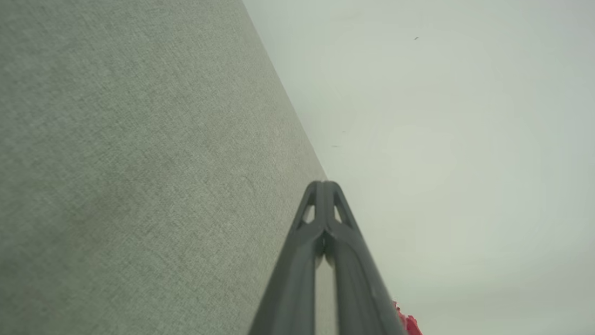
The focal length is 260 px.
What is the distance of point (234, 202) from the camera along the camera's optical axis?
0.226 m

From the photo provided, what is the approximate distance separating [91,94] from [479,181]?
79.9cm

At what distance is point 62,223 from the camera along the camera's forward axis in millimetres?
122

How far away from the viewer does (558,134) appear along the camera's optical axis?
57.0 cm

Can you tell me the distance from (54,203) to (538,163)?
874mm

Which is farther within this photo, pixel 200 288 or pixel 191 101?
pixel 191 101

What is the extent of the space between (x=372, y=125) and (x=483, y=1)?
32.3 cm

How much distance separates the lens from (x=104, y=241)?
5.29 inches

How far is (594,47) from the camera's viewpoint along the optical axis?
0.450 metres

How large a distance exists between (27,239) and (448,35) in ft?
2.195

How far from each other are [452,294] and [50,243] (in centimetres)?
110.8

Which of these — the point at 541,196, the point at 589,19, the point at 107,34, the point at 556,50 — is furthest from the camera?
the point at 541,196

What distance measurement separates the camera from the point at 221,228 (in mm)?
204

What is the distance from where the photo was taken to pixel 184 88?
21.3cm

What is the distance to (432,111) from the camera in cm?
60.5

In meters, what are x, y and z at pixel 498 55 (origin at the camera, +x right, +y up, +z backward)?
(0.424, 0.238, -0.526)

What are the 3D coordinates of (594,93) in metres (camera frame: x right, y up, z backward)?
(0.618, 0.158, -0.487)

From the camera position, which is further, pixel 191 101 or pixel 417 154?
pixel 417 154

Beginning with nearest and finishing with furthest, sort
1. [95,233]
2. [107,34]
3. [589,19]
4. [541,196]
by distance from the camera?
[95,233] → [107,34] → [589,19] → [541,196]

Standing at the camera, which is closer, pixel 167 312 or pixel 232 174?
pixel 167 312

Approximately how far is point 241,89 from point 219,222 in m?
0.160

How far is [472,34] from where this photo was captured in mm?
519

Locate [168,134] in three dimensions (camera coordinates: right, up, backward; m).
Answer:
(-0.089, 0.022, -0.186)
